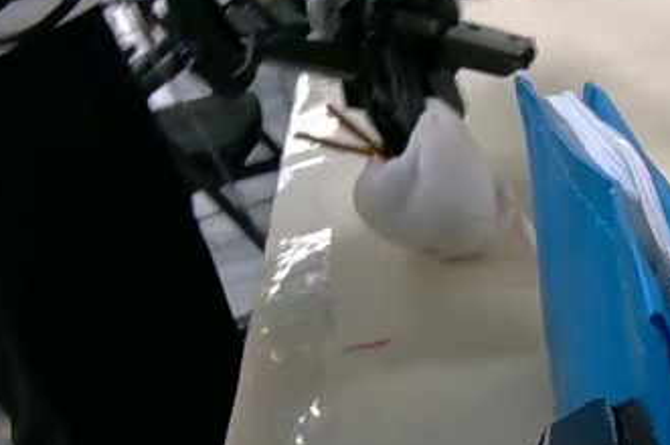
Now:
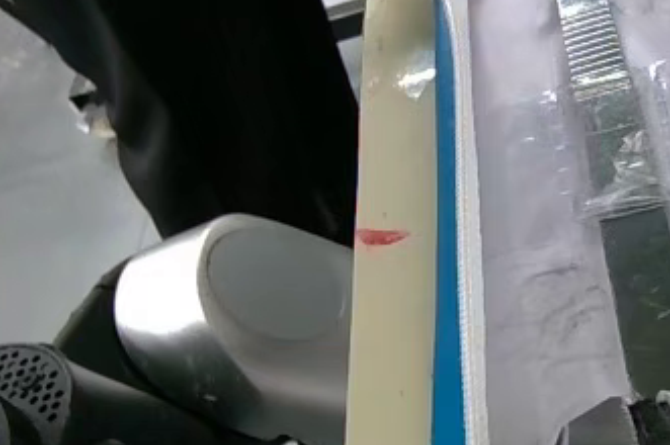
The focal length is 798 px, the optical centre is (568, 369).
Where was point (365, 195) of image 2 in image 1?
out of view
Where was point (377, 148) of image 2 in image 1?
out of view
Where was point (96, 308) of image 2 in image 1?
out of view
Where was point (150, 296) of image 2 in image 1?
out of view
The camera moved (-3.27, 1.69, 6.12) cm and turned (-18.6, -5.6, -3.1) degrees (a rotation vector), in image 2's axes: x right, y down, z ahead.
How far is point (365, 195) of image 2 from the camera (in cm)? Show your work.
Same point in image 1: out of view, so can't triangulate
Estimated depth ≈ 15.0 cm
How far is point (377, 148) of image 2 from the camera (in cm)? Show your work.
Same point in image 1: out of view, so can't triangulate
Estimated depth ≈ 15.6 cm
